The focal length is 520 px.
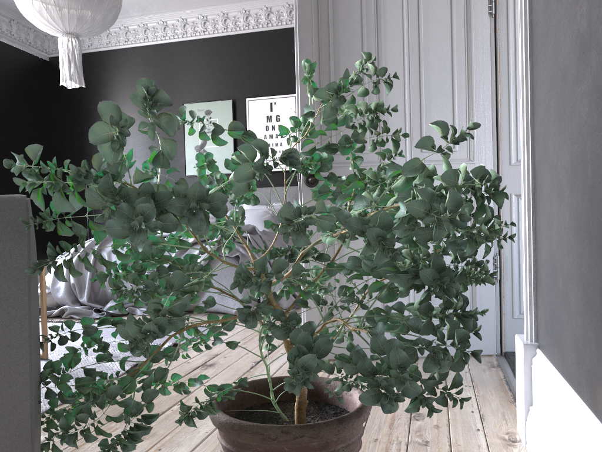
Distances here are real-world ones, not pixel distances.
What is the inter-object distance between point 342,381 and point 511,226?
212 centimetres

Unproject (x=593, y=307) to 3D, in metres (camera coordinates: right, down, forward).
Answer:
(0.61, 0.15, 1.09)

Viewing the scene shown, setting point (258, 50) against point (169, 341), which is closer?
point (169, 341)

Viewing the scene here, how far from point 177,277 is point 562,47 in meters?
1.11

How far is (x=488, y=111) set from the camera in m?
2.85

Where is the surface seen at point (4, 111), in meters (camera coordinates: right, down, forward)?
(-4.20, -1.77, 7.40)

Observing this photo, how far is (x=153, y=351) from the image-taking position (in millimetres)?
1061

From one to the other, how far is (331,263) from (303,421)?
376 millimetres

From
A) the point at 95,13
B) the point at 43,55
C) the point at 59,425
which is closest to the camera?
the point at 59,425

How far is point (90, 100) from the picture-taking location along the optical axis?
811cm

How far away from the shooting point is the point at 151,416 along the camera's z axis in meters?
0.94

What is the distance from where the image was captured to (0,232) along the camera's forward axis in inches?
31.6

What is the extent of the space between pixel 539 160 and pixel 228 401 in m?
1.17

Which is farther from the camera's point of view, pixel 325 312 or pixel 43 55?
pixel 43 55

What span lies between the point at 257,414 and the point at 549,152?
1068 millimetres

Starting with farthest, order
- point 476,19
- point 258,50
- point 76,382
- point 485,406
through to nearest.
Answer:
point 258,50 → point 476,19 → point 485,406 → point 76,382

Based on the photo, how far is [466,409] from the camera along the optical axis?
6.78ft

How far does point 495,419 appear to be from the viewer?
6.38ft

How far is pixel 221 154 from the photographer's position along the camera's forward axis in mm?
7540

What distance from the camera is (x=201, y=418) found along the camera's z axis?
3.34 feet

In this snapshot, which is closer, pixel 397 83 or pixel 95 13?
pixel 397 83

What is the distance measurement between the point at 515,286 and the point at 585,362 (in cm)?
179

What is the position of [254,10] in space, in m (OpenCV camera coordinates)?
(-0.65, -3.19, 7.36)
